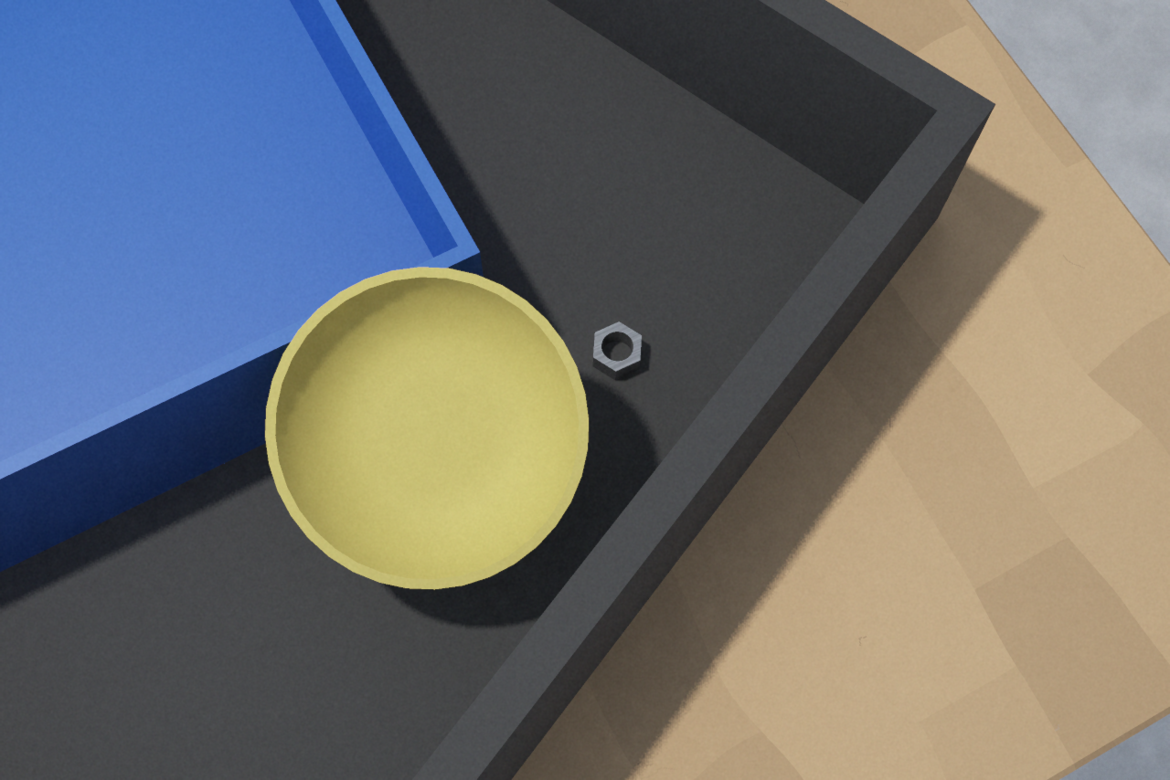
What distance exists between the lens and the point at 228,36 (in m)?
0.53

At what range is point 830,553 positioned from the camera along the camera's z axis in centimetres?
46.4

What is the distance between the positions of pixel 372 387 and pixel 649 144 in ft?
0.50

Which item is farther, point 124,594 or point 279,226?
point 279,226

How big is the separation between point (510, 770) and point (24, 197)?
0.27 metres

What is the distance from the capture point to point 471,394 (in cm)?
43.4

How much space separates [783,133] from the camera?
506mm

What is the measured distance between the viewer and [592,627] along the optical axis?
37.9 centimetres

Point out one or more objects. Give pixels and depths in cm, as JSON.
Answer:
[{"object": "bowl", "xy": [427, 427], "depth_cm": 43.4}]

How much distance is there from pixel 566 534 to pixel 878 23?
0.778ft

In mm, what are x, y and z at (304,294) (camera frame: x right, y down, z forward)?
(-98, -33, 490)

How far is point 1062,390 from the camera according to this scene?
1.593 ft

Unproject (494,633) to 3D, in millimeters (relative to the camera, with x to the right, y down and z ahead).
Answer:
(-29, 78, 450)

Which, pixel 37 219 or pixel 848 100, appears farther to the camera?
pixel 37 219

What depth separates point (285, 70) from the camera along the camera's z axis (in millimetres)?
523

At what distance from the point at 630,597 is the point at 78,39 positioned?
0.30 meters

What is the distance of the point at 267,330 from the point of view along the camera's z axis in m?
0.48

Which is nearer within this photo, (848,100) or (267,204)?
(848,100)
